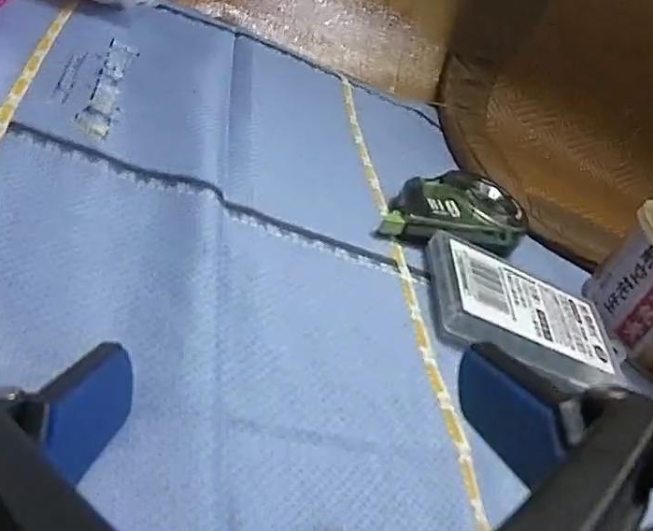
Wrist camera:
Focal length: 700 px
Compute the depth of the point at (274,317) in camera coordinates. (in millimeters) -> 209
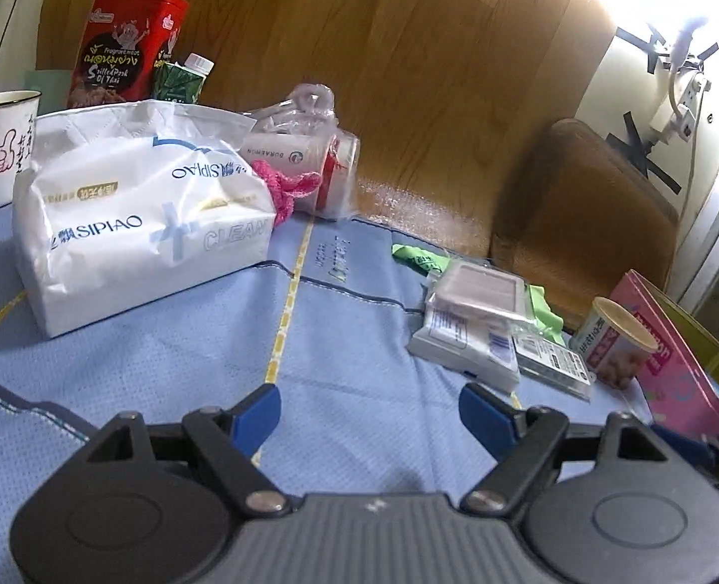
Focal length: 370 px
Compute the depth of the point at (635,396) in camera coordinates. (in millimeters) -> 289
